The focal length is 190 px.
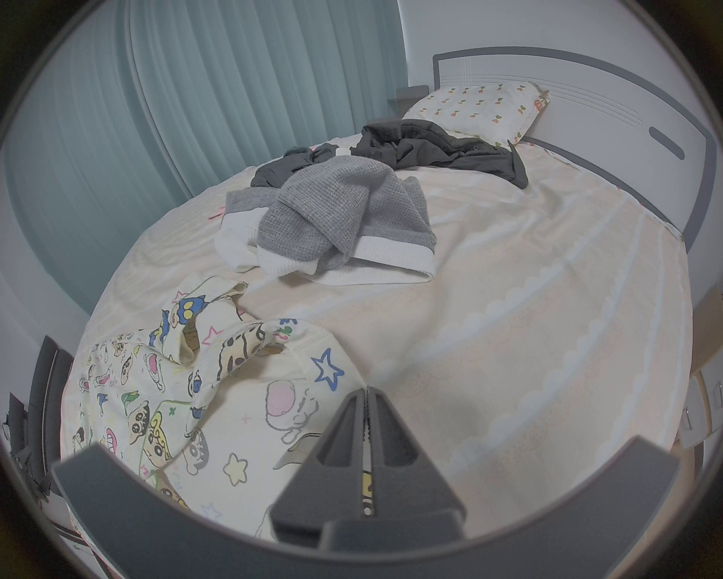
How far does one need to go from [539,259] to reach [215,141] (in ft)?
4.908

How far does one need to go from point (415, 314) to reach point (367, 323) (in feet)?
0.134

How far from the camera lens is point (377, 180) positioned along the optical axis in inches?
6.96

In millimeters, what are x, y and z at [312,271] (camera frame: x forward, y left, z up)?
(181, 46, 17)

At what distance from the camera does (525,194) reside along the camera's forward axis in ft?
0.830

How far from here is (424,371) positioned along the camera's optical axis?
130 mm

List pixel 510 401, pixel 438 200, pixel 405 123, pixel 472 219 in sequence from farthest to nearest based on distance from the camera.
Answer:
1. pixel 405 123
2. pixel 438 200
3. pixel 472 219
4. pixel 510 401

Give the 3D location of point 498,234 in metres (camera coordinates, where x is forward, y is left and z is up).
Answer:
(0.204, -0.170, 0.068)

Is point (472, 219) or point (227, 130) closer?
point (472, 219)

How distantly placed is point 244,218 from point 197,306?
0.127 m

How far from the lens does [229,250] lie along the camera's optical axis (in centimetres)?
23.3

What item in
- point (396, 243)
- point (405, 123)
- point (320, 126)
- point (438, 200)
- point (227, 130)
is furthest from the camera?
point (320, 126)

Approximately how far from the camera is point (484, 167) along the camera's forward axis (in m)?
0.315

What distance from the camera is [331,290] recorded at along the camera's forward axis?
18.7 cm

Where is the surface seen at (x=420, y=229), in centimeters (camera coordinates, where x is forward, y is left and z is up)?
(19.6, -6.3, 6.4)

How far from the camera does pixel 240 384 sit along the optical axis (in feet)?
0.373

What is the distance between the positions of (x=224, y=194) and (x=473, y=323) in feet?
2.676

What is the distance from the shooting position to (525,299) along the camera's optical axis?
0.149 m

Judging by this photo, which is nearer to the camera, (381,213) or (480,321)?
(480,321)

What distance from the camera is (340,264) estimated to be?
183 millimetres

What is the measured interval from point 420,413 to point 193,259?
1.401 ft

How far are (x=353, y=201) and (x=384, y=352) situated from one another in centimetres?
13.1

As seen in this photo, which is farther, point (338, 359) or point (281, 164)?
point (281, 164)
